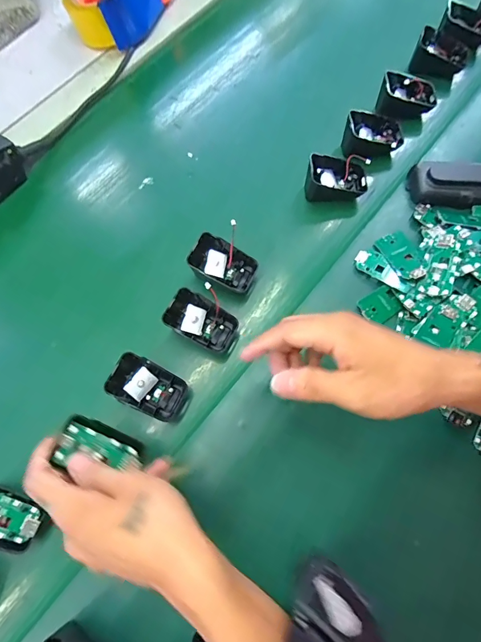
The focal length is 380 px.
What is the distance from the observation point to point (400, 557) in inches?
12.57

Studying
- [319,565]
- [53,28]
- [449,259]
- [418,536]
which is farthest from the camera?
[53,28]

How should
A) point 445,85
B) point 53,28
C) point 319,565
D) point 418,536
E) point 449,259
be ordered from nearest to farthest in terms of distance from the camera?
1. point 319,565
2. point 418,536
3. point 449,259
4. point 445,85
5. point 53,28

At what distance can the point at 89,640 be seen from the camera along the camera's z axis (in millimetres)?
304

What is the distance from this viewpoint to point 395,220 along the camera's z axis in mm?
428

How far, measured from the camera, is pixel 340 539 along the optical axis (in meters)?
0.318

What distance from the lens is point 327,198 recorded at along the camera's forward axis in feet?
1.424

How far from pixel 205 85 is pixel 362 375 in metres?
0.477

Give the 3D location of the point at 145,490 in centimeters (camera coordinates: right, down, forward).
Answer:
(-6.5, 11.6, 26.0)

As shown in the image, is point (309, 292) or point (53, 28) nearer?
point (309, 292)

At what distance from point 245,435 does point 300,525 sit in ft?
0.285

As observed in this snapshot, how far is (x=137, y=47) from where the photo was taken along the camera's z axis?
54.7 cm

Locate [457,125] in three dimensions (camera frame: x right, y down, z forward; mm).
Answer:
(273, -247, 477)

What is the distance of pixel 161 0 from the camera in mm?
555

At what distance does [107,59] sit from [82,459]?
541 mm

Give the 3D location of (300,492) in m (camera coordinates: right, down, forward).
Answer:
(0.052, 0.151, 0.333)

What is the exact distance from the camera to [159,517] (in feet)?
0.803

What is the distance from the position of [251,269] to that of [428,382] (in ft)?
0.713

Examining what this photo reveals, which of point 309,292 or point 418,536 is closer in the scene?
point 418,536

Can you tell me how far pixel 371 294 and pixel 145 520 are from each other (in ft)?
0.957

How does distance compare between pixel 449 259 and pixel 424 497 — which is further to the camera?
pixel 449 259

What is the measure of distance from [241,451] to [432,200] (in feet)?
1.125

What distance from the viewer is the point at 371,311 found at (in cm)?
38.7
